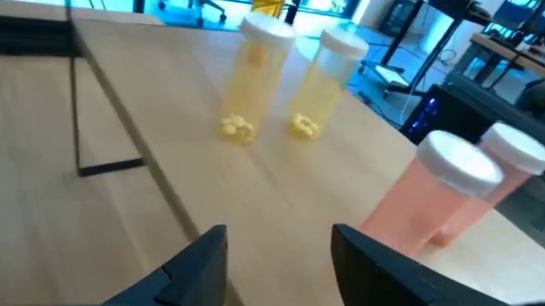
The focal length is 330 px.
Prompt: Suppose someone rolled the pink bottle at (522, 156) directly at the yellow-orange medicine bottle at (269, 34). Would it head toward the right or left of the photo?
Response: Left

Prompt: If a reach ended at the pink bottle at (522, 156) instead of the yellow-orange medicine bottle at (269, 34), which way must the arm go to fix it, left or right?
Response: Left

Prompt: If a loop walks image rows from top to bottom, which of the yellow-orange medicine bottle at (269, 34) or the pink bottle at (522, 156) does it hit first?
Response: The yellow-orange medicine bottle

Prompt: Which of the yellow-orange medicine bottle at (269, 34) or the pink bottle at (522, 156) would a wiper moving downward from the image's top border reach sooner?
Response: The yellow-orange medicine bottle

